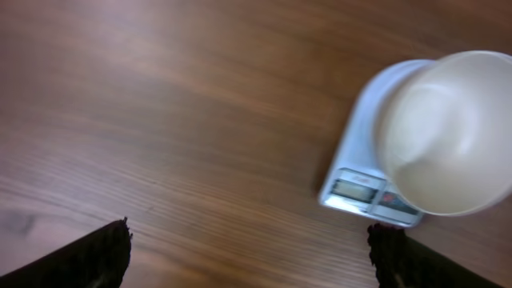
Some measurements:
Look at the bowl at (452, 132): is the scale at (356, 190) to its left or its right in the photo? left
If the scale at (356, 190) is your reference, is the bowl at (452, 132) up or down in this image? up
